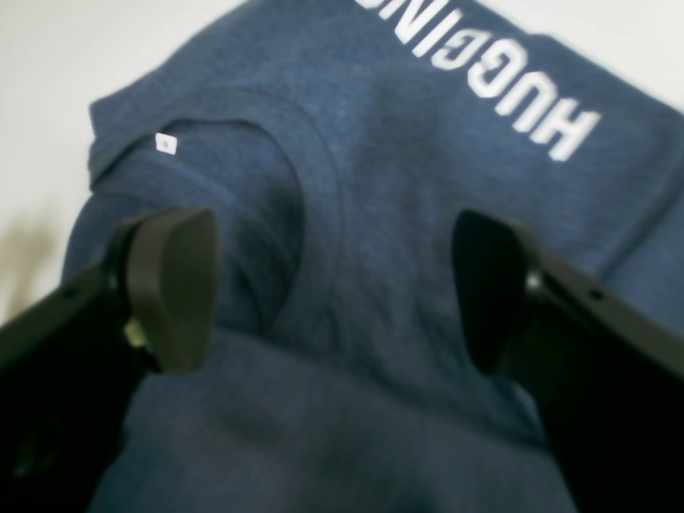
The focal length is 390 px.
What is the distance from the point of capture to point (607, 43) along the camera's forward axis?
0.957ft

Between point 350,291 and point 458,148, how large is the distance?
0.340 ft

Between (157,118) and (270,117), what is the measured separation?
0.070 metres

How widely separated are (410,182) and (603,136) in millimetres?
113

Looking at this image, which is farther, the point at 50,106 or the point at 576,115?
the point at 50,106

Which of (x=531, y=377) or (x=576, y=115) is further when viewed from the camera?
(x=576, y=115)

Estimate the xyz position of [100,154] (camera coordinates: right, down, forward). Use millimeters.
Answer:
(-151, -64, 239)

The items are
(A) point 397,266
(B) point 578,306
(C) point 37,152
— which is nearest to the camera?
(B) point 578,306

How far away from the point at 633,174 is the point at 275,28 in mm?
232

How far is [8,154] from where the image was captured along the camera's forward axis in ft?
1.101

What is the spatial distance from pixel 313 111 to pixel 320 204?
0.184 ft

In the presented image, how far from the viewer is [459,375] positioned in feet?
0.668

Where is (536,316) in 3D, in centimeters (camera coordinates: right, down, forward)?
(3.8, 1.2, 7.6)

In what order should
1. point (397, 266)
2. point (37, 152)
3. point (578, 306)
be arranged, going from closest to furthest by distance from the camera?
point (578, 306) < point (397, 266) < point (37, 152)

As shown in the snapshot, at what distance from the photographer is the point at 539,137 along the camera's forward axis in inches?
8.89

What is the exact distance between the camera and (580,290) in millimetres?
71

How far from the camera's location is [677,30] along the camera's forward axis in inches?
11.47

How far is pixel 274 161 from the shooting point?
0.225 metres

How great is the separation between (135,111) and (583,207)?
0.273 m

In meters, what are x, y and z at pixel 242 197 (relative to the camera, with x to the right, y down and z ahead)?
(-0.057, -0.034, 0.223)

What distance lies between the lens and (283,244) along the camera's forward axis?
0.223 m

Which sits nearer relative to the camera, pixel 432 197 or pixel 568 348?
pixel 568 348

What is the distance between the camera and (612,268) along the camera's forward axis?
0.203 meters
